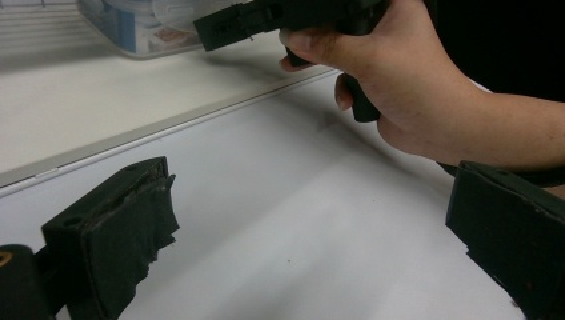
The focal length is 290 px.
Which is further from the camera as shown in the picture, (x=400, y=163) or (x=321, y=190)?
(x=400, y=163)

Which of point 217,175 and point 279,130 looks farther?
point 279,130

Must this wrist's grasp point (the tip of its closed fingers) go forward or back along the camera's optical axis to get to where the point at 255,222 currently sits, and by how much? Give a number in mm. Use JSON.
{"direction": "forward", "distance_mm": 57}

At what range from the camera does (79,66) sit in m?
0.195

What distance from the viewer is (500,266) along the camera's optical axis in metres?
0.074

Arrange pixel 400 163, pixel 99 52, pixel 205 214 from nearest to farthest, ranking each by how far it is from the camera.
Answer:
pixel 205 214
pixel 99 52
pixel 400 163

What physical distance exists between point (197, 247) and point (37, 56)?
16.8 centimetres

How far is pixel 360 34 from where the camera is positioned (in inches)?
7.32

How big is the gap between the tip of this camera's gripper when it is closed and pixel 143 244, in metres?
0.062

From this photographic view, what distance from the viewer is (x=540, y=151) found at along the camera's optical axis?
17.9 cm

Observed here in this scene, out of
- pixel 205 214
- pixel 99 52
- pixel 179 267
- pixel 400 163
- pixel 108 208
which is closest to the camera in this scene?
pixel 108 208

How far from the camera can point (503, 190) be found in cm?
7.2

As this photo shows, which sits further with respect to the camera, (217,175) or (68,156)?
(217,175)

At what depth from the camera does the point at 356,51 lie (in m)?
0.177

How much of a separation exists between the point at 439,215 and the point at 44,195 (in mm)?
252

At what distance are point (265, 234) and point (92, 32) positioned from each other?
20.7cm

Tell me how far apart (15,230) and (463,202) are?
183 mm

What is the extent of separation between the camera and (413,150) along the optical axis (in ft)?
0.683

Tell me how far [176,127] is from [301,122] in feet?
0.337

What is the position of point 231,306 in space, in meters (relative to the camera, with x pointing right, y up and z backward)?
(-0.024, -0.069, -0.136)

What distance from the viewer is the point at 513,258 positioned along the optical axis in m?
0.070

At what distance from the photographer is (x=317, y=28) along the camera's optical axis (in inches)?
7.19

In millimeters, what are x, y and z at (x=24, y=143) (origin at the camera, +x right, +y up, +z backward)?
(-131, 9, -146)

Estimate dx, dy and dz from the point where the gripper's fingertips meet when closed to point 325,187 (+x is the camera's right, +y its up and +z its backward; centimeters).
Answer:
(2.1, -1.2, -9.2)

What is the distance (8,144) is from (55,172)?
0.91 inches

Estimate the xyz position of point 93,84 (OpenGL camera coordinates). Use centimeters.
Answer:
(-12.4, 4.9, -18.8)

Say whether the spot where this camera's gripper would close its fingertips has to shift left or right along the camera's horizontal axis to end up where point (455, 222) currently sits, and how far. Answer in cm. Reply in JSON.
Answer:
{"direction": "right", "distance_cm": 4.3}
